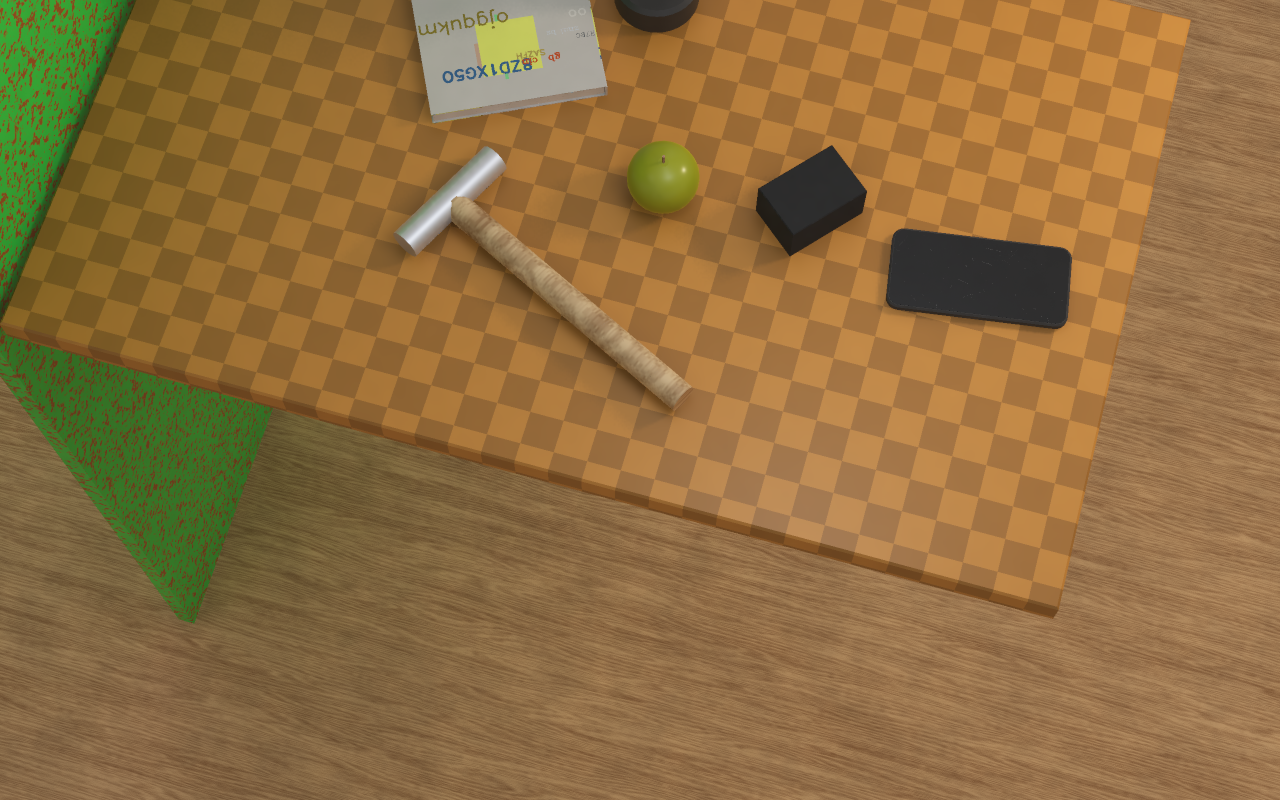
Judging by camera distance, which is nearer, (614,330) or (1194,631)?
(614,330)

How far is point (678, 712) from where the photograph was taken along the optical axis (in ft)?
8.820

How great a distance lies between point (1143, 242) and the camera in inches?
114.60

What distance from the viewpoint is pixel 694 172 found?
6.094 ft

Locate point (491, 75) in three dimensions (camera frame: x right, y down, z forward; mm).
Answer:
(-128, -281, 1921)

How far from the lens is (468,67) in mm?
1924

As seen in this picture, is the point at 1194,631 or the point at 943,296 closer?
the point at 943,296

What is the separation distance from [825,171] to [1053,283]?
21.3 centimetres

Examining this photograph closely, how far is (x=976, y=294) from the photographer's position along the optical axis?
1857mm

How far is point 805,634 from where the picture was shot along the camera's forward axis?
272.3 centimetres

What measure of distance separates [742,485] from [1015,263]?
303mm

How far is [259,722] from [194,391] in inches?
17.75

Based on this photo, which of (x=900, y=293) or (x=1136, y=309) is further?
(x=1136, y=309)

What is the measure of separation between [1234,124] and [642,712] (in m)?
1.125

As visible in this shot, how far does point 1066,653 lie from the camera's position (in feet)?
8.907

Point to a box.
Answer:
(810, 200)

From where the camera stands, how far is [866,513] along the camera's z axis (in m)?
1.797

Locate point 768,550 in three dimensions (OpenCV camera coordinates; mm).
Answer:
(160, 187, 2761)
